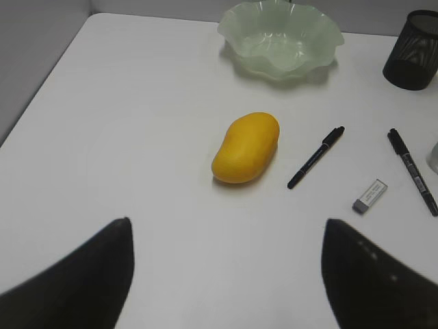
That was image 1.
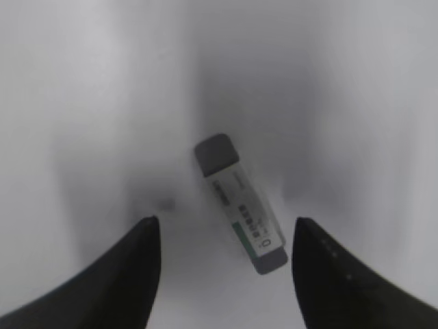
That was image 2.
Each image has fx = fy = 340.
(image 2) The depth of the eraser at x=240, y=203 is 0.137 meters.
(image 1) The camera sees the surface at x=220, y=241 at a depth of 0.371 meters.
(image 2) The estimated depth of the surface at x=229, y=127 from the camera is 0.135 meters.
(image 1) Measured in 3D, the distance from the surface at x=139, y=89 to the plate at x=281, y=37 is 0.289 meters.
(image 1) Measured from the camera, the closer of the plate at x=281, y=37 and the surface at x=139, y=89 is the surface at x=139, y=89.
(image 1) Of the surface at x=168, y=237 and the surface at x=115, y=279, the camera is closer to the surface at x=115, y=279.
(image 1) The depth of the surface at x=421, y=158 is 0.470 meters.
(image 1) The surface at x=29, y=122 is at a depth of 0.474 meters.
